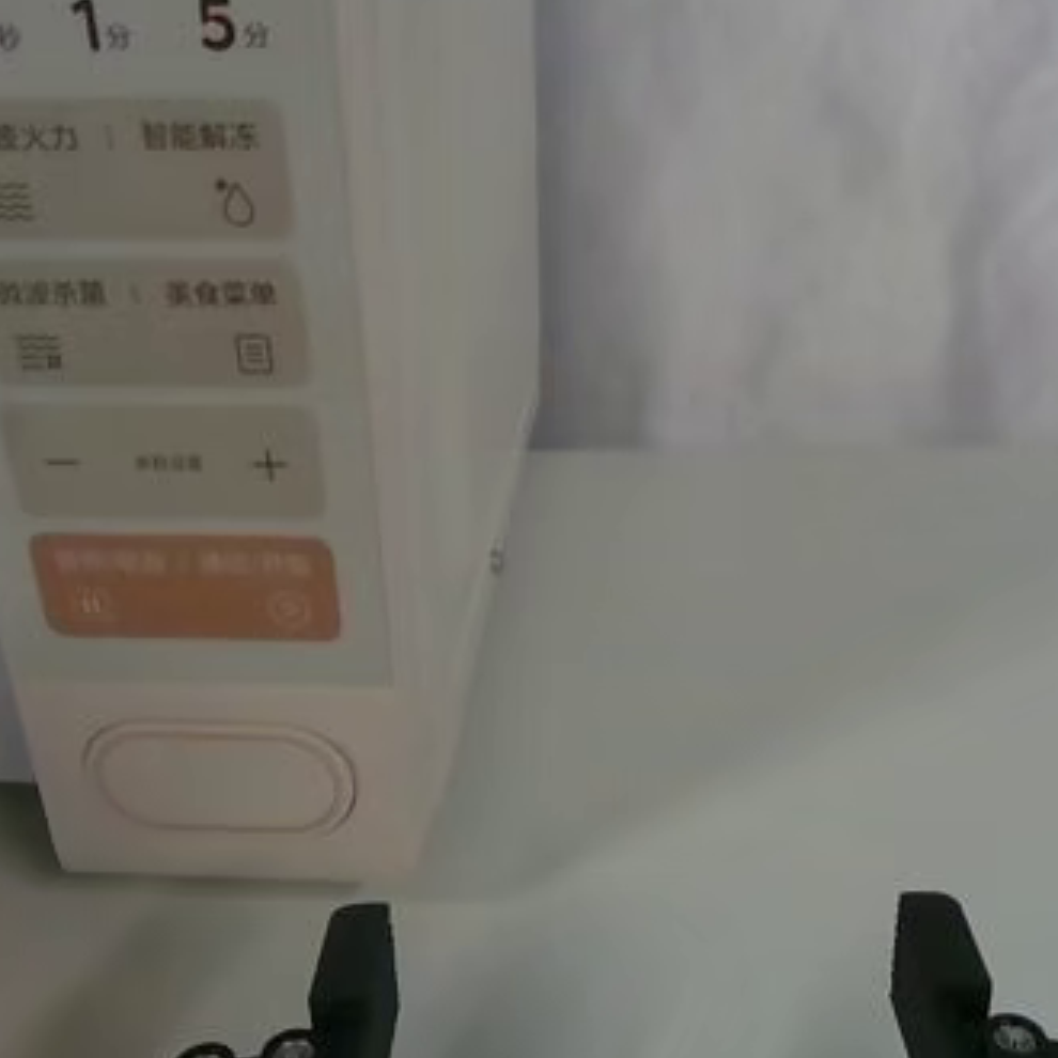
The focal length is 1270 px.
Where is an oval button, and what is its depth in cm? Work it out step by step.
Location: (222, 787)
Edges: (90, 773), (353, 786)
Size in pixels = √((353 - 90)² + (786 - 773)²) = 263 px
Physical size ≈ 5.6 cm
Depth = focal length · physical size / size in pixels = 1270 · 5.6 / 263 = 27.0 cm
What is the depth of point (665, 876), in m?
0.298
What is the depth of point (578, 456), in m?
0.506
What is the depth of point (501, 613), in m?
0.401
